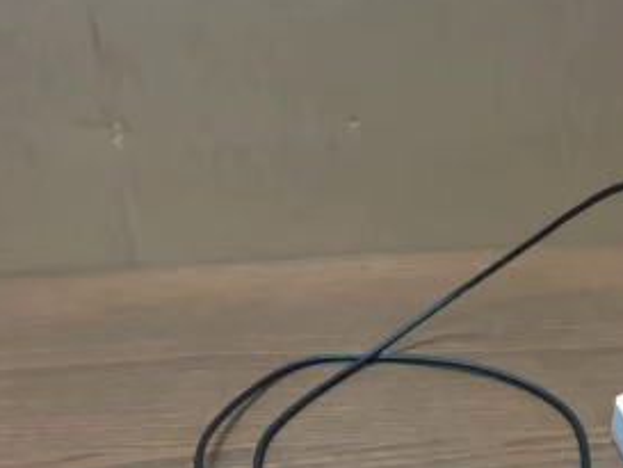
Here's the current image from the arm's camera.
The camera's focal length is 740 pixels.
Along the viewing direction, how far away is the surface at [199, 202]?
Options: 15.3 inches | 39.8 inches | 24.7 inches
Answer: 24.7 inches
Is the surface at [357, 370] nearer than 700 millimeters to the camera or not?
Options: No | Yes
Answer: Yes
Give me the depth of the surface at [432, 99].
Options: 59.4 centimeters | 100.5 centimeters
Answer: 59.4 centimeters
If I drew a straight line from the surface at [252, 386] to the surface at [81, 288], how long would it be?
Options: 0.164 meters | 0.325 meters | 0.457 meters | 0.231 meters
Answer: 0.231 meters
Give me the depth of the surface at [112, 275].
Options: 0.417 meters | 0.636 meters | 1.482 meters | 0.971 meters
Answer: 0.636 meters
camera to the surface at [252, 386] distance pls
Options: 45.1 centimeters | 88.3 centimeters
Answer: 45.1 centimeters
